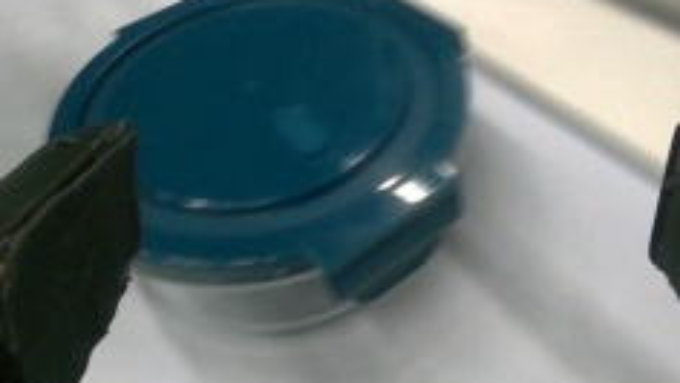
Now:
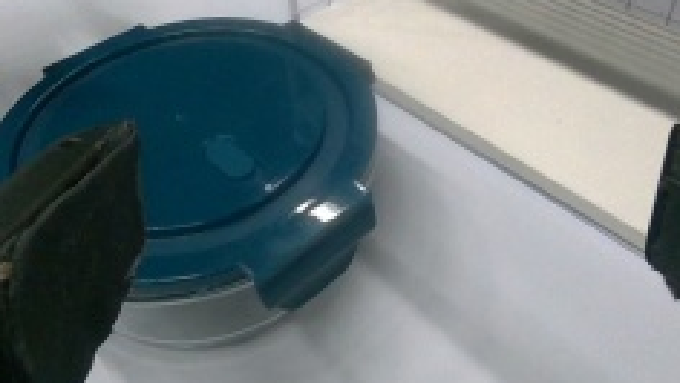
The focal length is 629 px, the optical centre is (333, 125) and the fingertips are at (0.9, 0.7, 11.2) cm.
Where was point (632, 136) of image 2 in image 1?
out of view
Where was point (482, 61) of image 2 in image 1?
[592, 31]
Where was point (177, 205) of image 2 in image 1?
[247, 180]
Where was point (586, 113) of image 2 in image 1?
out of view
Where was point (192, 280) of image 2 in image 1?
[257, 265]
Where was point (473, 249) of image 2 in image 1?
[573, 243]
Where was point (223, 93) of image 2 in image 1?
[299, 60]
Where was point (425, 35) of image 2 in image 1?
[525, 2]
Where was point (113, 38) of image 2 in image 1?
[187, 1]
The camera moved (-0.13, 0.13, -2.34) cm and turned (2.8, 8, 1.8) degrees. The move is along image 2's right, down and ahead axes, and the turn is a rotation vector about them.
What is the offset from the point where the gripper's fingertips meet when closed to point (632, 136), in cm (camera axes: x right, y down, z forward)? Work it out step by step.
In image 1: out of view, so can't triangulate
Depth: about 29.7 cm
Right of the camera = (x - centre x) * depth / focal length = (632 - 333) * 29.7 / 629 = 14.1 cm
Down from the camera = (y - centre y) * depth / focal length = (136 - 125) * 29.7 / 629 = 0.5 cm
From the fingertips = (right, down, depth) - fingertips = (14.1, 0.5, 29.7) - (0.9, 0.7, 11.2) = (13.2, -0.2, 18.5) cm
Is that point where the fingertips would close? no
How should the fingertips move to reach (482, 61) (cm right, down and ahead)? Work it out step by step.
In image 1: (592, 31)
Lens distortion: small
Corrected for the turn = (592, 31) rotated by (-2.8, -8, -1.8) degrees = (491, 59)
Disparity in x = 491 - 482 = 9 px, too small to triangulate
Depth: about 34.8 cm
Right of the camera = (x - centre x) * depth / focal length = (482 - 333) * 34.8 / 629 = 8.2 cm
Down from the camera = (y - centre y) * depth / focal length = (61 - 125) * 34.8 / 629 = -3.5 cm
From the fingertips = (right, down, depth) - fingertips = (8.2, -3.5, 34.8) - (0.9, 0.7, 11.2) = (7.3, -4.2, 23.6) cm
Is that point where the fingertips would close? no
